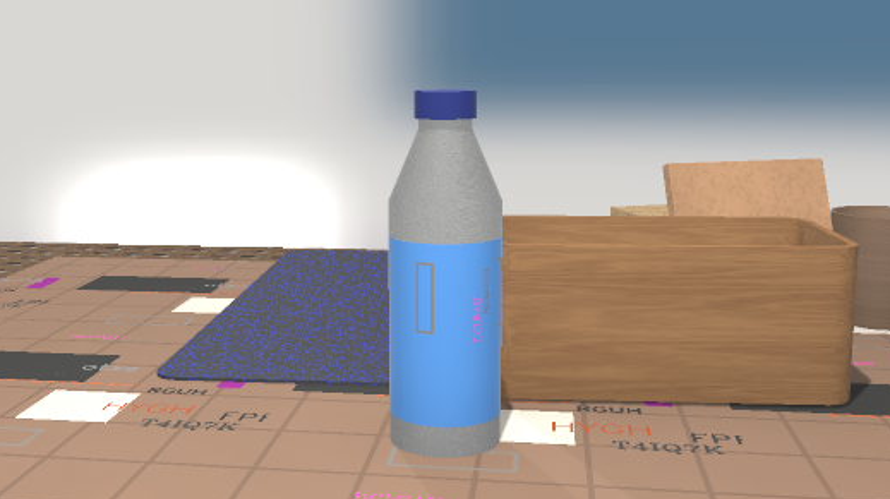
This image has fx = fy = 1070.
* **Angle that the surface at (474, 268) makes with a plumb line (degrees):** 0
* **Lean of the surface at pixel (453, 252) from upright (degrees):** 0
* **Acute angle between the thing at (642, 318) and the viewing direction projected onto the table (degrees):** 89
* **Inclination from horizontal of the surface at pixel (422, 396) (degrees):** 90
